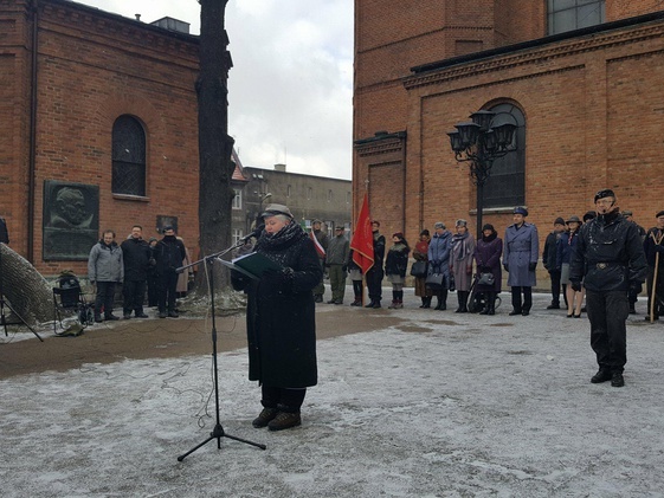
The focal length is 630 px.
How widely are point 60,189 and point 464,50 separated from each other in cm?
1540

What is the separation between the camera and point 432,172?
20.0m

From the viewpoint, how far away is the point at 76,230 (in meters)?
15.0

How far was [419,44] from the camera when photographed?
24016mm

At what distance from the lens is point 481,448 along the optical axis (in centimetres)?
413

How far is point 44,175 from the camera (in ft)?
47.8

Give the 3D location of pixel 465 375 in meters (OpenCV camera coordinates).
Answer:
(1.38, 1.31, 6.54)

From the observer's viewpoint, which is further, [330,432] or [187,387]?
[187,387]

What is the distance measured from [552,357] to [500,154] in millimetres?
7512

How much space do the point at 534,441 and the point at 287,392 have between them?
5.86ft

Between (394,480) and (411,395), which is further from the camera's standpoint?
(411,395)

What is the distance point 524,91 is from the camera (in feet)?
59.7

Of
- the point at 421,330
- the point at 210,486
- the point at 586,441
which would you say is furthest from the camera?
the point at 421,330

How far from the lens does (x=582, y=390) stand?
5.79 metres

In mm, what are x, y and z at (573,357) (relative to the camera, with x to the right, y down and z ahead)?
(2837, 1282, 7474)

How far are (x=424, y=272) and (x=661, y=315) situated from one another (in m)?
4.74

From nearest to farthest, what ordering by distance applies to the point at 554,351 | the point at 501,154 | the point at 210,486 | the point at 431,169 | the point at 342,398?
the point at 210,486 → the point at 342,398 → the point at 554,351 → the point at 501,154 → the point at 431,169

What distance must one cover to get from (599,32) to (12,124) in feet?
49.0

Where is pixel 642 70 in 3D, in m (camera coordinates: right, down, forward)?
(7.86, -4.53, 16.18)

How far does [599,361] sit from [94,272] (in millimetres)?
9107

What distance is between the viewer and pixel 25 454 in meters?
4.06

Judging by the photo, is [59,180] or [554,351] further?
[59,180]

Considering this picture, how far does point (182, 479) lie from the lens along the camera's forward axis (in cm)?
361
